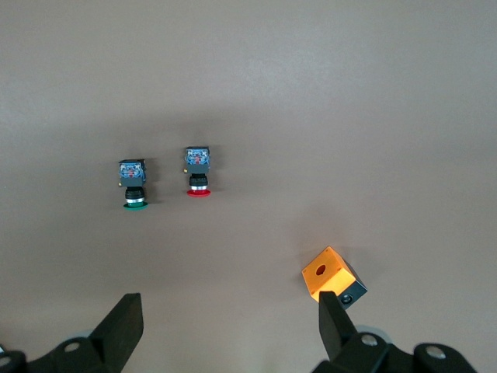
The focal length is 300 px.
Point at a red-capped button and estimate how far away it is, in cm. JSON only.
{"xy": [198, 173], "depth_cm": 47.5}
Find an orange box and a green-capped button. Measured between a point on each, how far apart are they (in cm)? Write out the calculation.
Orange box: at (332, 279), depth ≈ 48.3 cm
Green-capped button: at (134, 186), depth ≈ 48.2 cm
Offset across the image ≈ 35.1 cm
Depth offset = 48.3 − 48.2 = 0.1 cm
Total distance = √(offset across the image² + depth offset²) = √(35.1² + 0.1²) = 35.1 cm
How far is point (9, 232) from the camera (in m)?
0.51
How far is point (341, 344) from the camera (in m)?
0.11
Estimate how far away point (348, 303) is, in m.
0.50
